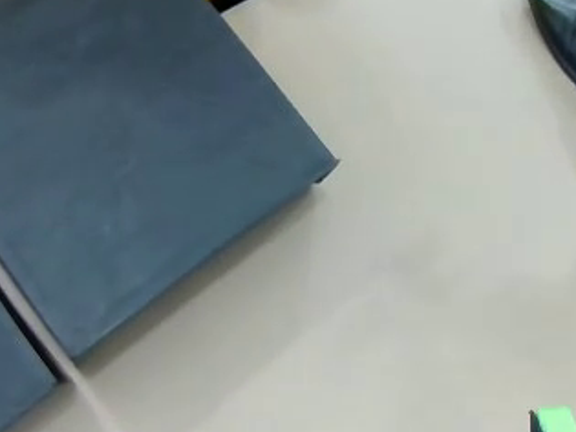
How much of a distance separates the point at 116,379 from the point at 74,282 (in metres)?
0.084

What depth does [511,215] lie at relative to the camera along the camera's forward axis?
19.90 inches

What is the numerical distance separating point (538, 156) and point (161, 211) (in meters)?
0.318

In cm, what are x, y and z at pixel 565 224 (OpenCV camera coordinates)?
(22.4, 0.5, 50.5)

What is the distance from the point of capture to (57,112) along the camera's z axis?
413 mm

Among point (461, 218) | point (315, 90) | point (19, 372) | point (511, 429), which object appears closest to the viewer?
point (19, 372)

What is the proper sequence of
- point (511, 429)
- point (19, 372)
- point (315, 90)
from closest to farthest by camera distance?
point (19, 372)
point (511, 429)
point (315, 90)

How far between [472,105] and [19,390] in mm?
420

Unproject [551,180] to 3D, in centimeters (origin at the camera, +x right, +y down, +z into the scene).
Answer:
(21.8, -3.2, 52.3)

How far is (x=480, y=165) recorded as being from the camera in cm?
52.5

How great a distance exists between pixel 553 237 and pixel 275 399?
0.253 meters

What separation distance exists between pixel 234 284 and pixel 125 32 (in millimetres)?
193

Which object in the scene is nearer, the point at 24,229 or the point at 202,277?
the point at 24,229

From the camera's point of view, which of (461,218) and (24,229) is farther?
(461,218)

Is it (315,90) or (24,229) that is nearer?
(24,229)

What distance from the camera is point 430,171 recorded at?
0.519 m

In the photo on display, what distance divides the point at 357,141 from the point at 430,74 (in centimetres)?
10.1

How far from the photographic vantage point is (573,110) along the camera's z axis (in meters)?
0.557

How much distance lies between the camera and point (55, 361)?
0.435m

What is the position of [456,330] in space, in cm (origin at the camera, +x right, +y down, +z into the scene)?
(12.0, 8.2, 46.0)

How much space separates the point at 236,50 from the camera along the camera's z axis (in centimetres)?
45.2

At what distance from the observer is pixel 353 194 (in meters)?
0.506

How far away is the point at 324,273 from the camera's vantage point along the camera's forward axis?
1.559 feet
